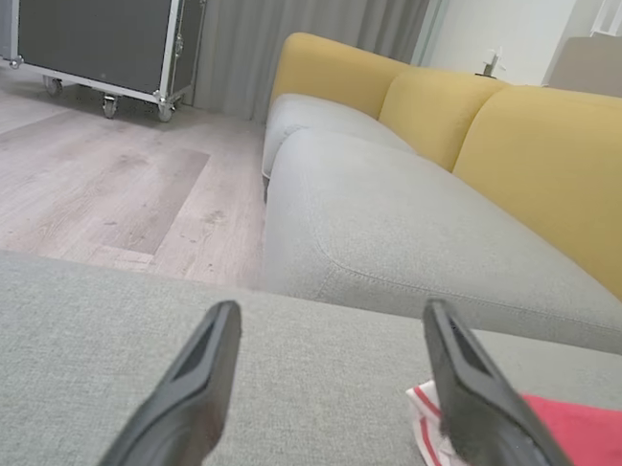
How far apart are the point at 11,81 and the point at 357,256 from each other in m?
2.778

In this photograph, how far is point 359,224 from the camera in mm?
703

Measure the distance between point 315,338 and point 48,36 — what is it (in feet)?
8.344

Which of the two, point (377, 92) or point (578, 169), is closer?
point (578, 169)

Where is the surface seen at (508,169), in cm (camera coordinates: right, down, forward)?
(55.4, -17.7, 131.4)

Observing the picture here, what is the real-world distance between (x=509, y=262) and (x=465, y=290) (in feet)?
0.442

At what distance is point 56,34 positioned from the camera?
2313mm

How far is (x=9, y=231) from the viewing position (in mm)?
1129

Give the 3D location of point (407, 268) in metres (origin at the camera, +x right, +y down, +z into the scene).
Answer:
(0.128, 0.047, 0.616)

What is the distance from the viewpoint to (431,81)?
6.828 ft

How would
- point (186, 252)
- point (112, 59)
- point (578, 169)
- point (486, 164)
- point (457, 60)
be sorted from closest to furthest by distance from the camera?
point (578, 169)
point (186, 252)
point (486, 164)
point (112, 59)
point (457, 60)

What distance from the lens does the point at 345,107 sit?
253.3cm

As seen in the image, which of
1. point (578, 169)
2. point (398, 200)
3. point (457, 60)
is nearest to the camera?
point (398, 200)

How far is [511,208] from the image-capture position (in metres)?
1.236

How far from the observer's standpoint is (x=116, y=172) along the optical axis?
172.9 cm

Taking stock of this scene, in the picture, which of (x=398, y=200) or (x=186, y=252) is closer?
(x=398, y=200)

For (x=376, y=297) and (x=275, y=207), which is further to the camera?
(x=275, y=207)

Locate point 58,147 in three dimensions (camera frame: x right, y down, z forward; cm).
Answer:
(-95.0, -32.0, 182.2)

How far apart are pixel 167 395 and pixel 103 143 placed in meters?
2.171

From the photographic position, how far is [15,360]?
240mm

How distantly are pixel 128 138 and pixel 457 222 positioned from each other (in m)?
1.809

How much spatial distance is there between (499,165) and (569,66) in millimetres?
627

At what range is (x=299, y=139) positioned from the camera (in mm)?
1394
